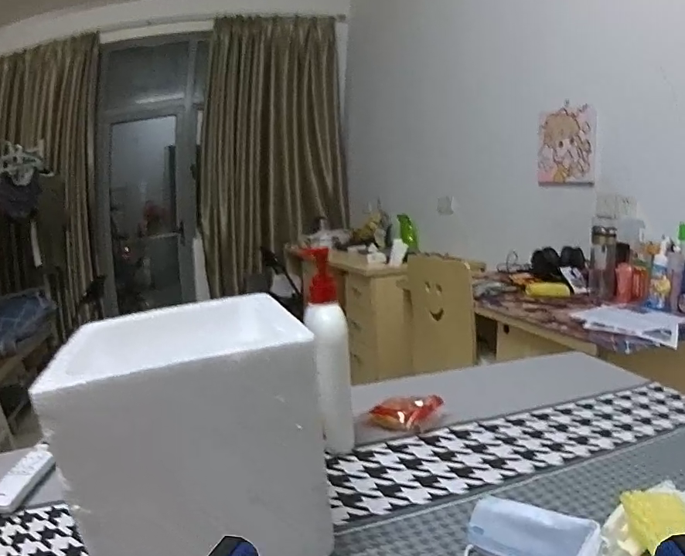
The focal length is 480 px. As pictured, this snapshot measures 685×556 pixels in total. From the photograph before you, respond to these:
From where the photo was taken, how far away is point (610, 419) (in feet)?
1.532

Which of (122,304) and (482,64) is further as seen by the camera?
(122,304)

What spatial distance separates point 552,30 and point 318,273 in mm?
1722

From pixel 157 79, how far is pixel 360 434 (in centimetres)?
402.8

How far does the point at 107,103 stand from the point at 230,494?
4.148m

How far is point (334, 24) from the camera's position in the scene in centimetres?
382.5

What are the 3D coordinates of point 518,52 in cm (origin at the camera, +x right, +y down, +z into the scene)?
(67.1, -102.0, 180.5)

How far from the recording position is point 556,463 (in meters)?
0.386

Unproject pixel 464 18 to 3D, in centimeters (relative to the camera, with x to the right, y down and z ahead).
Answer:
(52.4, -140.1, 218.7)

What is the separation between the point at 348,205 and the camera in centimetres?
398.5

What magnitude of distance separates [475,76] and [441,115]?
1.149 feet

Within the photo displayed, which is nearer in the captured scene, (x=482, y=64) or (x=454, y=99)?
(x=482, y=64)

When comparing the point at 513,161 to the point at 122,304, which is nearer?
the point at 513,161

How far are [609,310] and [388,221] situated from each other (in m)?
2.158

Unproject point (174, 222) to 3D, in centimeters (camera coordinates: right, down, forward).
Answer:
(-140.7, -52.1, 381.0)

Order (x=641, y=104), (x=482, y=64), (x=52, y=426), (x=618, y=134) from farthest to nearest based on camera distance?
(x=482, y=64) → (x=618, y=134) → (x=641, y=104) → (x=52, y=426)

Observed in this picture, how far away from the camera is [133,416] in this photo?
9.28 inches

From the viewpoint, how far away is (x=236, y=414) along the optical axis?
0.255 m

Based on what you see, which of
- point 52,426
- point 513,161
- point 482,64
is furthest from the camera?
point 482,64

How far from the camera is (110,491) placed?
233mm

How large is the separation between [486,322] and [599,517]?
3.087ft

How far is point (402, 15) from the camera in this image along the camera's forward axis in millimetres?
2872

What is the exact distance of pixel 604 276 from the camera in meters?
1.228
